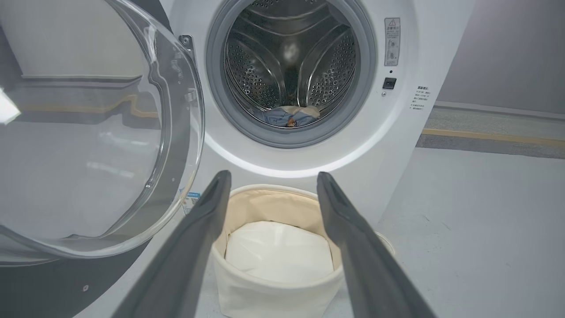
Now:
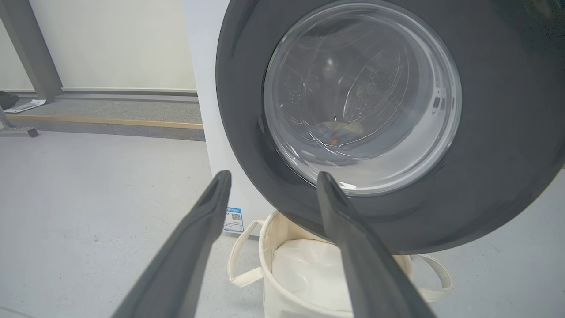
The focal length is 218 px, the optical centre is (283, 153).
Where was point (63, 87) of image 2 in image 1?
[23, 74]
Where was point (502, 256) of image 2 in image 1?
[454, 234]
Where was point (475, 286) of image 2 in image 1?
[425, 262]
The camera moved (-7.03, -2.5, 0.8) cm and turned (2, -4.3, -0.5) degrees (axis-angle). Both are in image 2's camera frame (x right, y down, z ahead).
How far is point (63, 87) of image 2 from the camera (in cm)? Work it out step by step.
Match in image 1: (23, 74)
Lens distortion: too large to triangulate
Depth by eye ≈ 148.4 cm
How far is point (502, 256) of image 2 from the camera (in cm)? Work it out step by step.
Match in image 1: (454, 234)
Lens distortion: too large to triangulate
Depth by eye ≈ 64.9 cm
